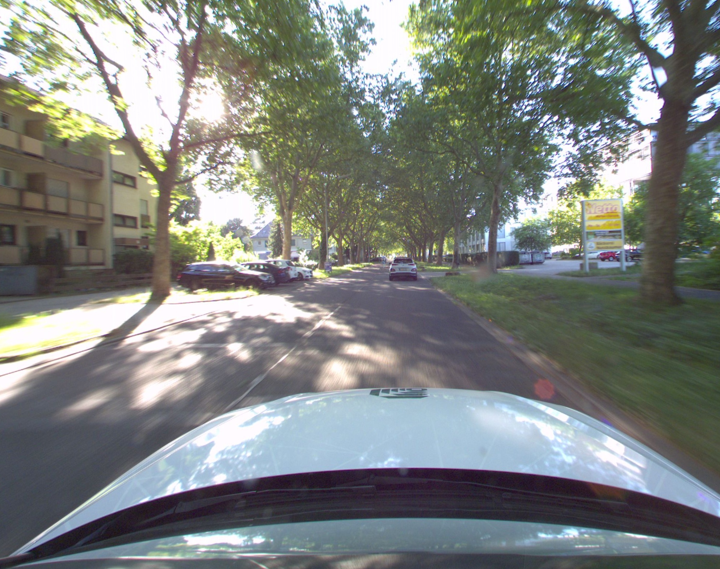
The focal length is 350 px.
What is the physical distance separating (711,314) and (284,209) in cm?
2716

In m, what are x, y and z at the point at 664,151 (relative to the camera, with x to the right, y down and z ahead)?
(7.39, -3.15, 7.57)

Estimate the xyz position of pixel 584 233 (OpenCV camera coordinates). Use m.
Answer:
(14.38, -3.20, 20.84)

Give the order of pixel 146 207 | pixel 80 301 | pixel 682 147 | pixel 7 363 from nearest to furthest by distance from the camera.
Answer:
pixel 7 363
pixel 682 147
pixel 80 301
pixel 146 207

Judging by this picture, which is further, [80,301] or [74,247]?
[74,247]

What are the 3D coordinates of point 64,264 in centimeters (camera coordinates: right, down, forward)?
(-1313, -98, 1721)

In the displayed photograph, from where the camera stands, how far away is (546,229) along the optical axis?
66.1 metres

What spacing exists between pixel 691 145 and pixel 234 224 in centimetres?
7755

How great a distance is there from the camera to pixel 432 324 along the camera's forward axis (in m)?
7.94

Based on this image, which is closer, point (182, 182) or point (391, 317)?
point (391, 317)

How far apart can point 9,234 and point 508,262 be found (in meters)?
36.4

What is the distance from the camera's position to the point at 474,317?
872 cm

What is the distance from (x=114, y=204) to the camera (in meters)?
23.8

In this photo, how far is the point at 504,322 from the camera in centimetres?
735

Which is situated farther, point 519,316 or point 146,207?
point 146,207

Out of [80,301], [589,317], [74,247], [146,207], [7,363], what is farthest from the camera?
[146,207]

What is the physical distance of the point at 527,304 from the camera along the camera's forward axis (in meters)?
9.79

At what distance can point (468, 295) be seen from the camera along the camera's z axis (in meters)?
11.3

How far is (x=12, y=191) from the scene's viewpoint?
18319 mm

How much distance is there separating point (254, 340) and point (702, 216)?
2613 centimetres

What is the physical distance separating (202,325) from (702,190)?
2677cm

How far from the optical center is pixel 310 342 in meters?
6.62

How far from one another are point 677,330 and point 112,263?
2581cm
